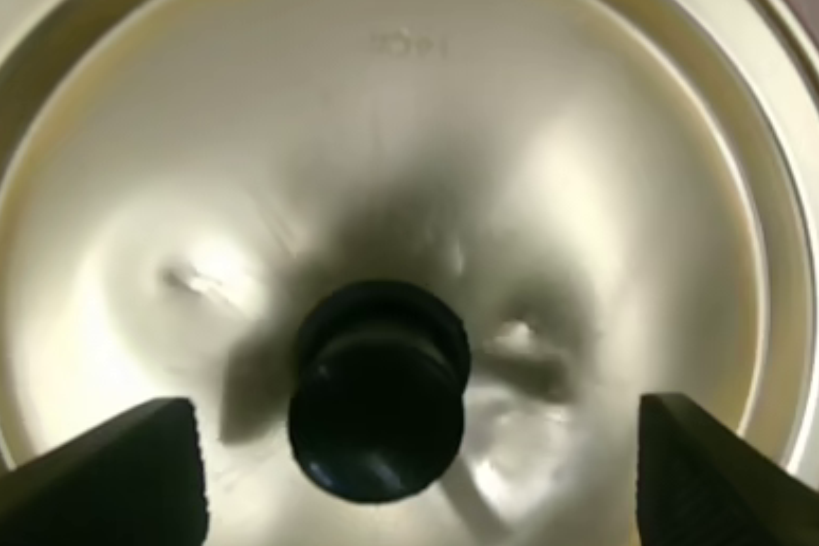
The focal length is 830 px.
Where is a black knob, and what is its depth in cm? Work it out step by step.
Location: (377, 388)
Edges: (295, 383), (461, 401)
Span in pixels = sqrt((461 - 295)^2 + (401 - 383)^2) = 167 px
True span ≈ 2.3 cm
Distance = focal length * true span / span in pixels = 830 * 2.3 / 167 = 11.4 cm
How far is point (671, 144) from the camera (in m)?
0.142
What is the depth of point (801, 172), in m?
0.142
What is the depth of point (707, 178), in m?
0.144
